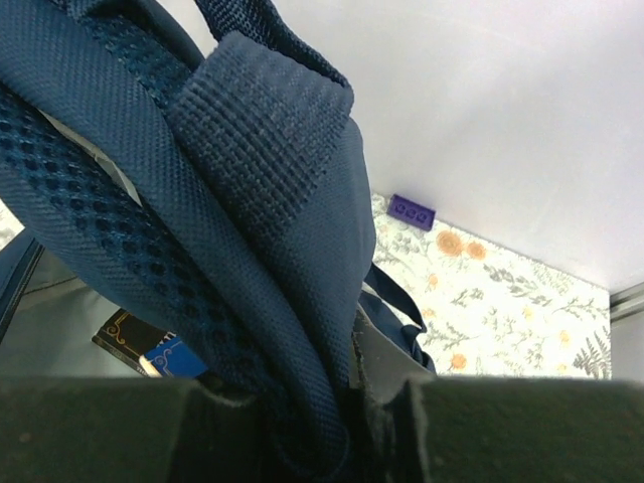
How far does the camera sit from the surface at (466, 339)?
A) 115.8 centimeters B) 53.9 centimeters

B

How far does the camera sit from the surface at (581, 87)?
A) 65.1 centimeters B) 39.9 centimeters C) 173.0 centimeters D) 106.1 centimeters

B

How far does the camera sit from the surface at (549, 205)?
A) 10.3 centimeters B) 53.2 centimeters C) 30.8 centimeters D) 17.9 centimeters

B

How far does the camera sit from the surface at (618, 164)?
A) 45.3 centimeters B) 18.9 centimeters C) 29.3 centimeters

A

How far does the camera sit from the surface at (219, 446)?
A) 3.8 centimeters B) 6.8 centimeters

A

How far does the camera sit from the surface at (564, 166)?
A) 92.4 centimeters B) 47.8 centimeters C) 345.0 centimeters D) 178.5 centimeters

B

